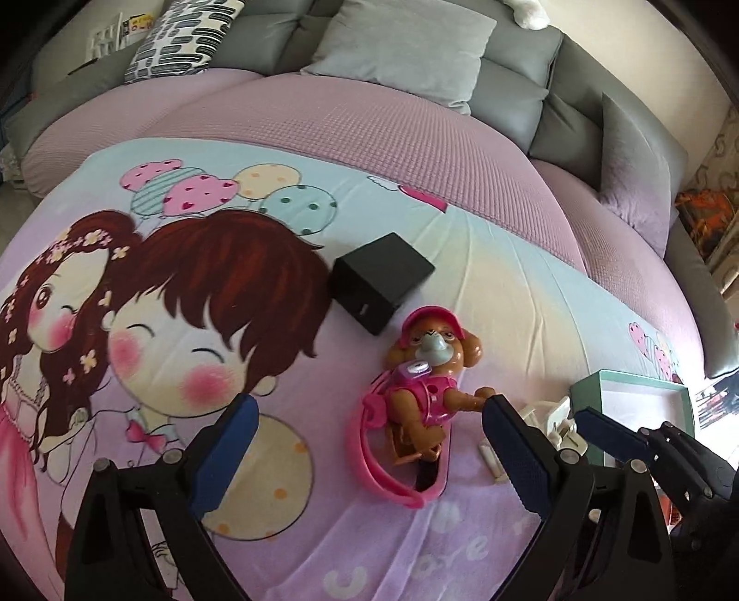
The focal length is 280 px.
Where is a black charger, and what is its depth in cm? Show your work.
Position in the image: (380, 282)
Opposite edges: (348, 252), (404, 301)
Size in pixels = sqrt((404 - 348)^2 + (301 - 252)^2) = 74 px
Actual size: about 4.0 cm
Depth = focal length * actual size / size in pixels = 280 * 4.0 / 74 = 15.1 cm
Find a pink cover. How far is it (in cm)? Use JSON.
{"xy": [393, 138], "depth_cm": 32.4}
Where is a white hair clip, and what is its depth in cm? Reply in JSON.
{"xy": [554, 416], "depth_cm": 10.9}
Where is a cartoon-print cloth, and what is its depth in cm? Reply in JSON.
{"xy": [153, 323], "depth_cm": 12.5}
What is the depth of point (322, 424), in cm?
12.9
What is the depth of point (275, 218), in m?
0.18
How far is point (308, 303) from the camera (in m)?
0.16
